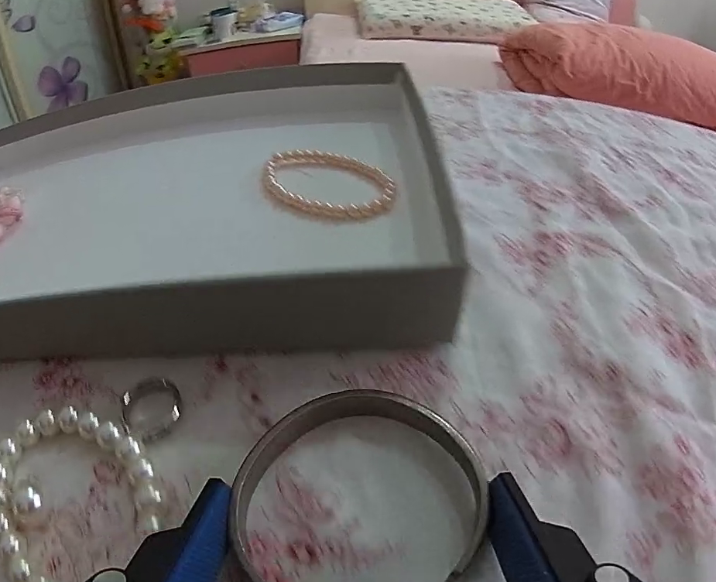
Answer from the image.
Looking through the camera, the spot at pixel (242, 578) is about 101 millimeters away.
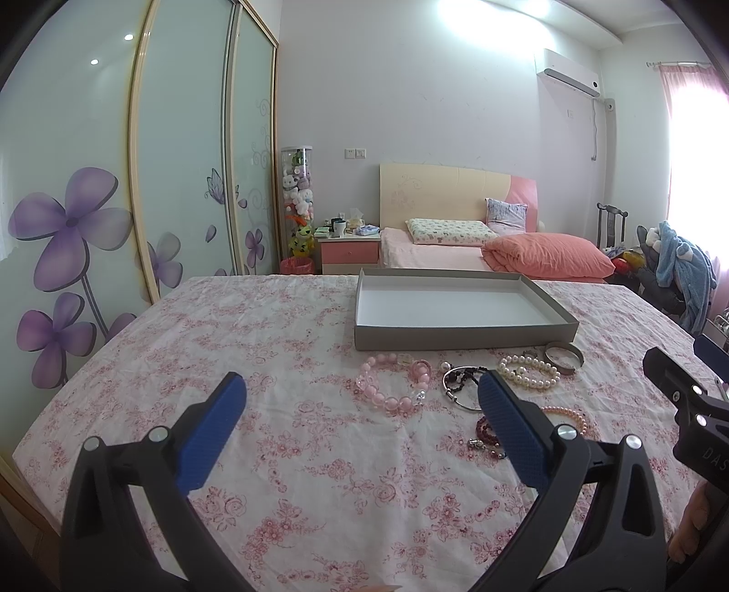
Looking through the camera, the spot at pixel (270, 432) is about 219 millimeters away.
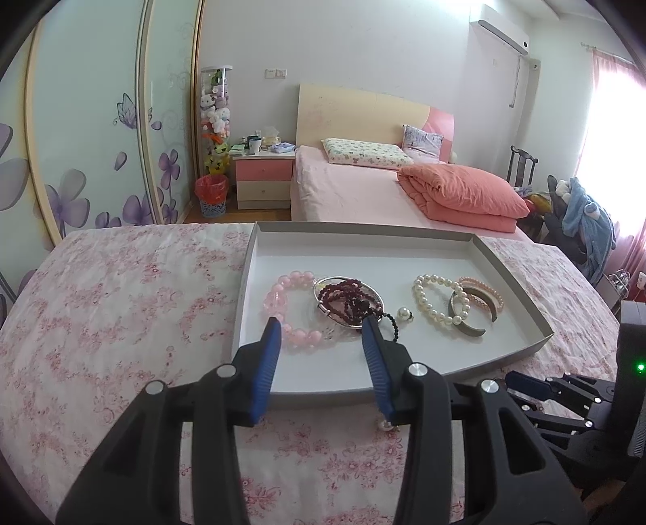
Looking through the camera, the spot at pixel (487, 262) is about 304 millimeters away.
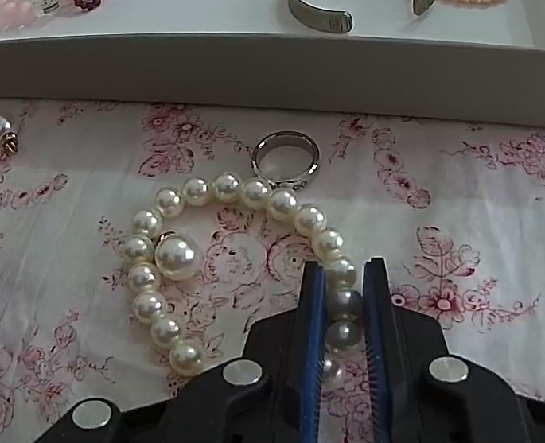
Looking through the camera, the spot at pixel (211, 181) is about 156 millimeters away.
